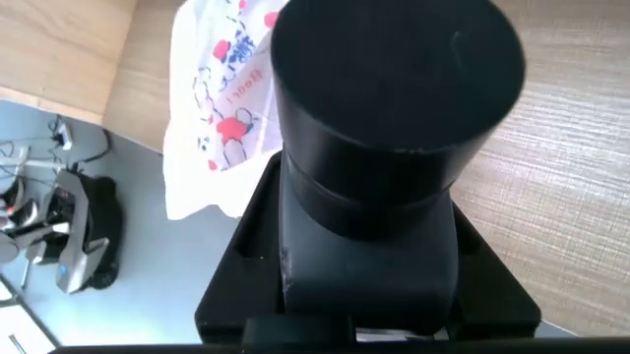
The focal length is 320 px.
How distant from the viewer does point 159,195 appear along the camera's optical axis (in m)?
1.588

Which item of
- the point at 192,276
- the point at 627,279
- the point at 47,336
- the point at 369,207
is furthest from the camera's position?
the point at 47,336

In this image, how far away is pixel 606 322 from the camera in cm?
27.5

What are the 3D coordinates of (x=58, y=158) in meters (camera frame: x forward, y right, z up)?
(2.143, -1.718, 0.108)

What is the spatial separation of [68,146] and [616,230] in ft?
8.541

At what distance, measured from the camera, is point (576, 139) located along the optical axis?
298 mm

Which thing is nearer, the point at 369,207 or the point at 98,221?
the point at 369,207

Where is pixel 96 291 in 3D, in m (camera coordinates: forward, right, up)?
(1.810, -1.234, -0.667)

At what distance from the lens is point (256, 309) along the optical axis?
0.233ft

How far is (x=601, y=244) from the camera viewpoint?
0.925 ft

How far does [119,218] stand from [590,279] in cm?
193.6

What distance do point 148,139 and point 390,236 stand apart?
633 mm

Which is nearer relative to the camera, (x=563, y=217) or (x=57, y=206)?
(x=563, y=217)

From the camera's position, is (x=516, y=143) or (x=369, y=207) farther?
(x=516, y=143)

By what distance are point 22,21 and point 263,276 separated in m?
0.748

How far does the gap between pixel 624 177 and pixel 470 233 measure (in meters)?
0.298

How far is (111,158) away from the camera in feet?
6.075

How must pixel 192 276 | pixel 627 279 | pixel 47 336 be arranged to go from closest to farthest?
pixel 627 279 → pixel 192 276 → pixel 47 336

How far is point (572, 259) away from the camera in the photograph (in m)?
0.291

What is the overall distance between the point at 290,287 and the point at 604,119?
35.8 centimetres

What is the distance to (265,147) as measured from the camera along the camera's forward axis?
46.8 cm

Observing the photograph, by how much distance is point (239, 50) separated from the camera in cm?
41.4

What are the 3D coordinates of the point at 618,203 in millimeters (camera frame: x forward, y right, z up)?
(279, 268, -25)
